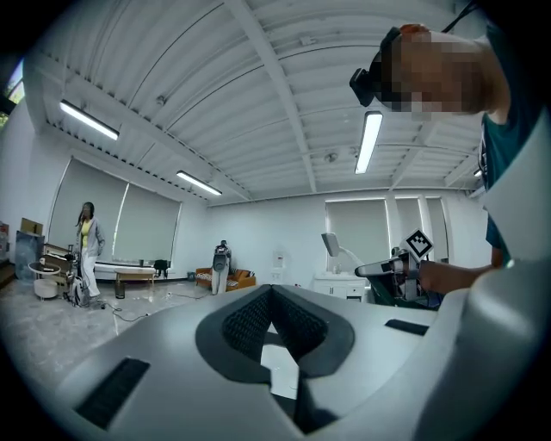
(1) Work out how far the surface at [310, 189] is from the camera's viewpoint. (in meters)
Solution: 3.38 metres
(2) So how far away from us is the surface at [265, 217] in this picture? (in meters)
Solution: 3.87 metres
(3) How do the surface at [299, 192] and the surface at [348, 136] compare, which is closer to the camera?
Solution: the surface at [348, 136]
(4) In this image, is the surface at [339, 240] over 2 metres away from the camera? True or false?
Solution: true
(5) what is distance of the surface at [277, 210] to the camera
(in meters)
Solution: 3.80 metres
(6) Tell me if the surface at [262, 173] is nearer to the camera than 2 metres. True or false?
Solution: false
